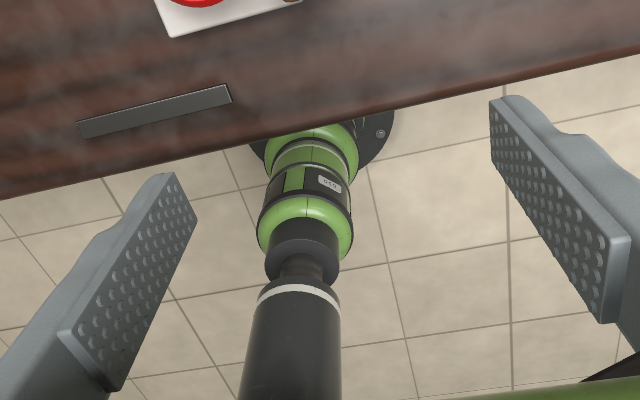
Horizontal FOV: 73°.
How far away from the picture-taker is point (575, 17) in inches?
14.33

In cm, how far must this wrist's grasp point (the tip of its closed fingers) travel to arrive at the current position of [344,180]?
62.5

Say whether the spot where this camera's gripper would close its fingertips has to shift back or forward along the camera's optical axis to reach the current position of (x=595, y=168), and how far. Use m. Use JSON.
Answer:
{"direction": "back", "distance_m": 0.056}

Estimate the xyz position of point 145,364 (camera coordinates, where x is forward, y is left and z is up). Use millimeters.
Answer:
(1821, 738, -696)

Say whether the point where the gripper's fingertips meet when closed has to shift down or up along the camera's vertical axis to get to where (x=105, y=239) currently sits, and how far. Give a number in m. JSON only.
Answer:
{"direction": "down", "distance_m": 0.022}

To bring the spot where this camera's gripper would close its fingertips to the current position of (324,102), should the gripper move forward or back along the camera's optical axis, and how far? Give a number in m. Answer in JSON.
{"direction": "forward", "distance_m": 0.264}

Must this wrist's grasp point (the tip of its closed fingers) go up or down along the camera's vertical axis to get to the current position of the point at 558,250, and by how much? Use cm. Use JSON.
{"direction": "down", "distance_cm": 2.3}

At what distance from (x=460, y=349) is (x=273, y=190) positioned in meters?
1.339

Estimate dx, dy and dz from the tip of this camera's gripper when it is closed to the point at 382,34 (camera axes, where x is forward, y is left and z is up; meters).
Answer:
(0.229, -0.051, 0.133)

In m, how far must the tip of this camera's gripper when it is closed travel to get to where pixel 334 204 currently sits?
0.523

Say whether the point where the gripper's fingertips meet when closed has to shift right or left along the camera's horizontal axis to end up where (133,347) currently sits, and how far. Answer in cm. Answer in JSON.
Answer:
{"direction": "left", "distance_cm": 5.0}

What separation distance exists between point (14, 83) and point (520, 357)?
1.877 m

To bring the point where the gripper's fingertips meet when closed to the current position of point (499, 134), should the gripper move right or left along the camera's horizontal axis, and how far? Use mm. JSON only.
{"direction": "right", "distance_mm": 50}

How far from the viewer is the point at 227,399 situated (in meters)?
1.943

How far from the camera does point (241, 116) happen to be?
42.0cm

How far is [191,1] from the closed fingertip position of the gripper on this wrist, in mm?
219

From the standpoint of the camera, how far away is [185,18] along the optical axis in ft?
1.175

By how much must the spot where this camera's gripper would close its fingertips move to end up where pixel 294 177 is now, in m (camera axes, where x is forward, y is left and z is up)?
(0.571, 0.046, 0.026)

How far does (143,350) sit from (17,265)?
22.58 inches

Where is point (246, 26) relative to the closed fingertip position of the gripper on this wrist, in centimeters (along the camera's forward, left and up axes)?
(22.9, 6.7, 14.0)
